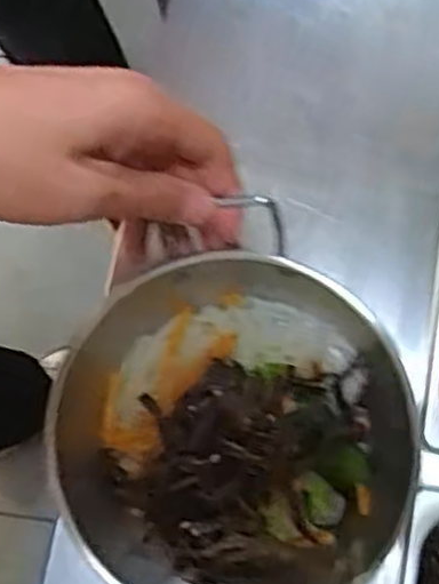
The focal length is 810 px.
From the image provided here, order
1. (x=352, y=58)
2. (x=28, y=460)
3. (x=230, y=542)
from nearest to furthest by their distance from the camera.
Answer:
1. (x=230, y=542)
2. (x=352, y=58)
3. (x=28, y=460)

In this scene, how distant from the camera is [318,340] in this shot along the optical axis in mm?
454

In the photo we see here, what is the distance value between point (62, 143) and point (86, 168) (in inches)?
0.64

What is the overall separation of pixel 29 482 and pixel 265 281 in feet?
2.991

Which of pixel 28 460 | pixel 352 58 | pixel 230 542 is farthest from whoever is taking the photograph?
pixel 28 460

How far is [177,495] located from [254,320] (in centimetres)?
10.4

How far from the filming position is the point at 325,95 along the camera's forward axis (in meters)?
0.513

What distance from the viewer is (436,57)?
0.501 meters

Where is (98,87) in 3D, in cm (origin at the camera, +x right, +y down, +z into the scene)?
(-4.8, -8.4, 34.4)

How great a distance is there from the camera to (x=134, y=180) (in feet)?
1.205

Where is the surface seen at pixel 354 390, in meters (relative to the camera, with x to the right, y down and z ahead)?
(0.077, 0.055, 0.448)

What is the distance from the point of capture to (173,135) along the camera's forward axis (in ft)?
1.174

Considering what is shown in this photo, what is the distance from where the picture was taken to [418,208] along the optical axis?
0.499 m

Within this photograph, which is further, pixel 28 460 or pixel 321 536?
pixel 28 460

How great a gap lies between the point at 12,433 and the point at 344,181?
0.731 meters

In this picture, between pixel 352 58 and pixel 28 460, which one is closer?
pixel 352 58

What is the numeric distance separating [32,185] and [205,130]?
0.264 feet

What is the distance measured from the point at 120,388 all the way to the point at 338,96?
0.228 metres

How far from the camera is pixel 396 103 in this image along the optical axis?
505 millimetres

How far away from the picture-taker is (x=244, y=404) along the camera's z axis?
0.414 m

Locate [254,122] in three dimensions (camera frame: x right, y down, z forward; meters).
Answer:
(0.023, -0.108, 0.518)

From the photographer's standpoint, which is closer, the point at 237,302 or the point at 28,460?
the point at 237,302

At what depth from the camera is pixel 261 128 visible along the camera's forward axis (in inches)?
20.35
